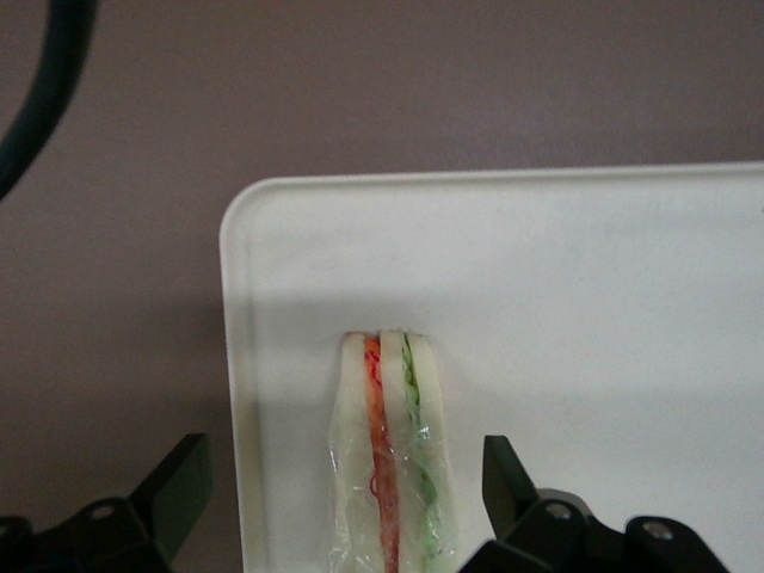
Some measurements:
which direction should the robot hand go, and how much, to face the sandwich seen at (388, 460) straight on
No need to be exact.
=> Right: 14 mm; down: 31 mm
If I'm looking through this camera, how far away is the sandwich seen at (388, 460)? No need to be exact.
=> About 211 mm
